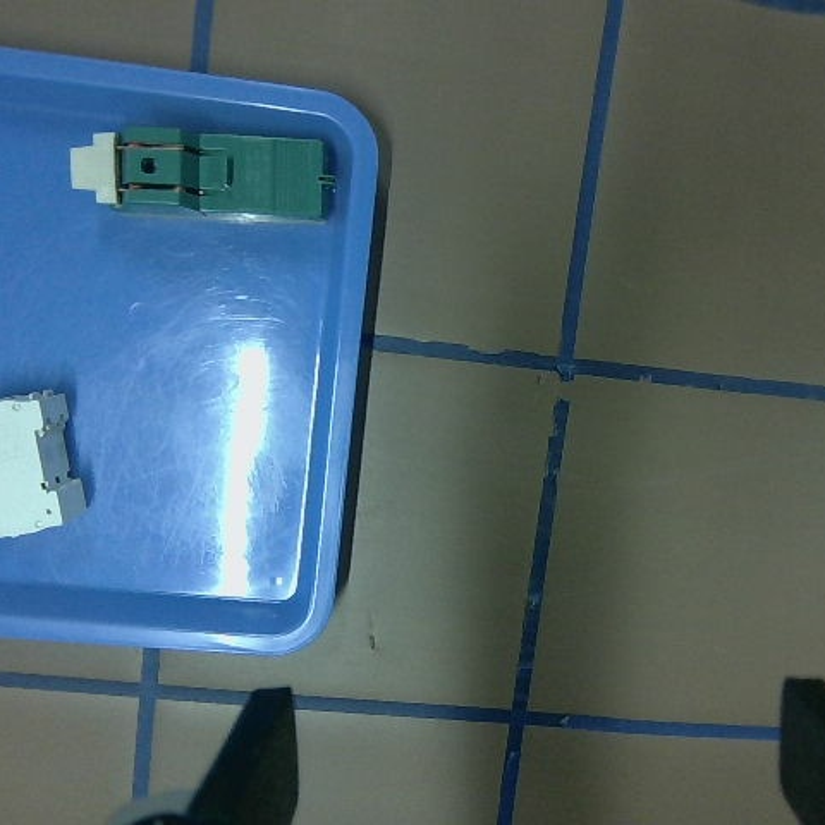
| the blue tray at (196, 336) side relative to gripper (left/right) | left |
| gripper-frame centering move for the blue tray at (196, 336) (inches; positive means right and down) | (-7, -3) |
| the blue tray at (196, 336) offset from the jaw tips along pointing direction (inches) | 13 |
